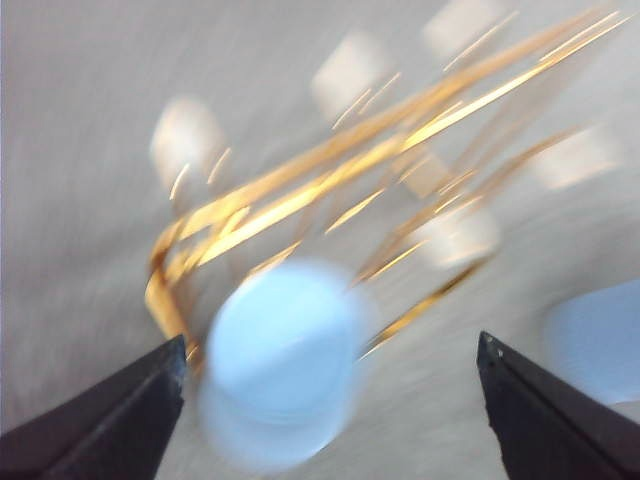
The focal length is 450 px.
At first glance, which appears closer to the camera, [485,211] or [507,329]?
[507,329]

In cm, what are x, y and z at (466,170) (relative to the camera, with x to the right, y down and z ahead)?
(11.8, -6.1, 40.3)

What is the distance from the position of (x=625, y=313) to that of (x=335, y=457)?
220mm

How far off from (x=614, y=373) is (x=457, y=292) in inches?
4.66

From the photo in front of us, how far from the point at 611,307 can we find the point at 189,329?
300mm

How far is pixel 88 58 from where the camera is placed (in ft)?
1.255

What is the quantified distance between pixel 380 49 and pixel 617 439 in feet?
1.406

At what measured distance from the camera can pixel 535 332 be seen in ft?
1.157

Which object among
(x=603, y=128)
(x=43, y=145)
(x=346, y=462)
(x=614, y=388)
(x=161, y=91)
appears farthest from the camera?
(x=603, y=128)

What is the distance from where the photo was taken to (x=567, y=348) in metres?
0.349

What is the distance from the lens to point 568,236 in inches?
15.52

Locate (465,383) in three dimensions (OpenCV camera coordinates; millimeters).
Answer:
(95, 103, 326)

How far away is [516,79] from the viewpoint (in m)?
0.464

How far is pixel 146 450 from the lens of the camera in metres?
0.102

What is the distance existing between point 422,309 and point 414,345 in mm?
28

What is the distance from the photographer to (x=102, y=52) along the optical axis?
38.8 cm

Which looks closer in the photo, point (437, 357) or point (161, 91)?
point (437, 357)

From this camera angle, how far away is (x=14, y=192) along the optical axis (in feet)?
1.062

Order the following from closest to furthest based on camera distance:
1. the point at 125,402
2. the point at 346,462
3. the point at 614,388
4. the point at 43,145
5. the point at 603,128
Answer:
the point at 125,402
the point at 346,462
the point at 614,388
the point at 43,145
the point at 603,128

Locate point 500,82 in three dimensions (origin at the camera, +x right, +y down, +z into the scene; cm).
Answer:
(16.8, -15.7, 45.8)

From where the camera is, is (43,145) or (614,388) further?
(43,145)

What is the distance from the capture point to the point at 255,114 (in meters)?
0.390
